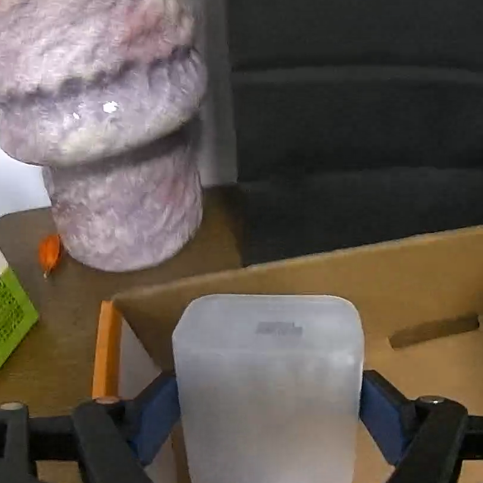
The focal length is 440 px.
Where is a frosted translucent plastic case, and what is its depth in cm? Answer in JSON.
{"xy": [271, 396], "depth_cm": 12.9}
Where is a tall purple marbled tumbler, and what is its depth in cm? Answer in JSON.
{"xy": [98, 98], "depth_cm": 18.8}
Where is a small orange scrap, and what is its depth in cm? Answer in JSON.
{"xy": [49, 251], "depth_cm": 29.0}
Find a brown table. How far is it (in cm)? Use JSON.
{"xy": [62, 312], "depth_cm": 26.0}
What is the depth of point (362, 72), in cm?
20.1
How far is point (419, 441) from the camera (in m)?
0.082
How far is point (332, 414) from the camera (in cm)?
13.0
